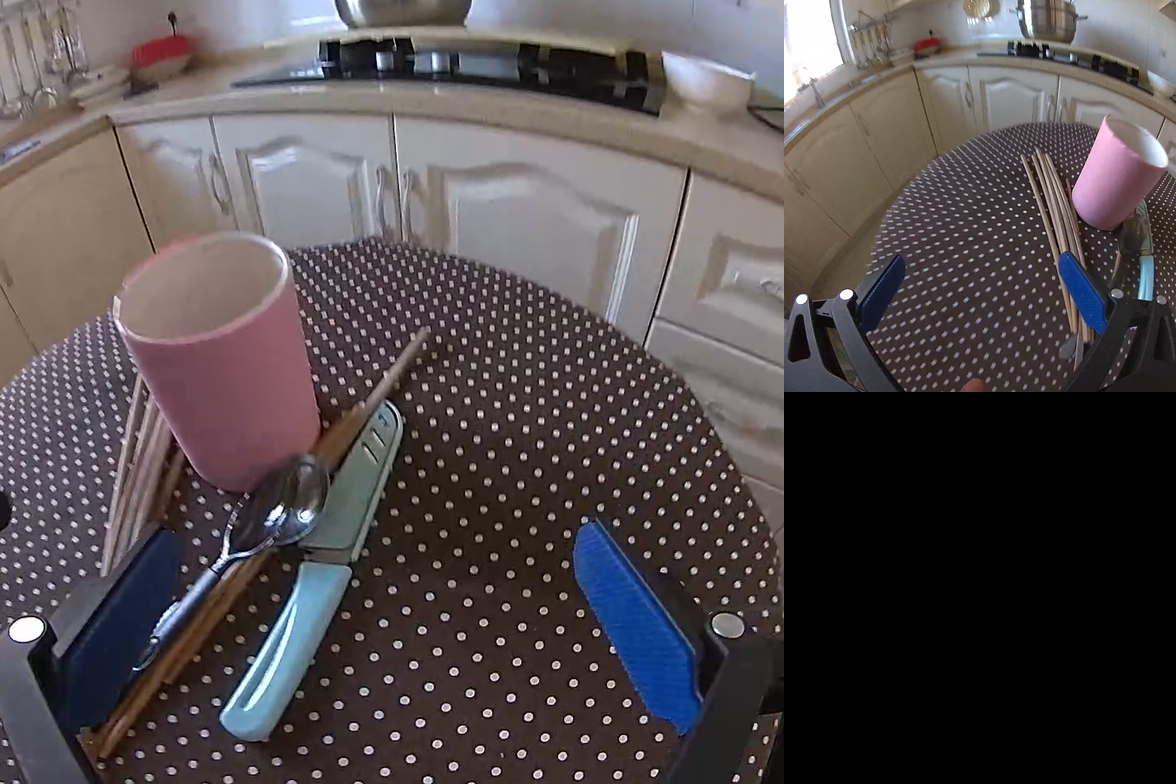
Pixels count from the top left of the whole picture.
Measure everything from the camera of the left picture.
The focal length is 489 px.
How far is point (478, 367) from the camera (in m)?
0.305
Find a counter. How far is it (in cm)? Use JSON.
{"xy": [533, 113], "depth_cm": 50.7}
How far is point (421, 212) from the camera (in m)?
0.713
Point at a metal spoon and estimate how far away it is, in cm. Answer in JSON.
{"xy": [280, 509], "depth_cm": 21.9}
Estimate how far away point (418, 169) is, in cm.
66.2
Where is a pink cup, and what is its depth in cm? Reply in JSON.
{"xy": [225, 367], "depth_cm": 19.6}
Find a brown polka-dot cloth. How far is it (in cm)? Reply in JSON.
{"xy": [517, 470], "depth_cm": 24.8}
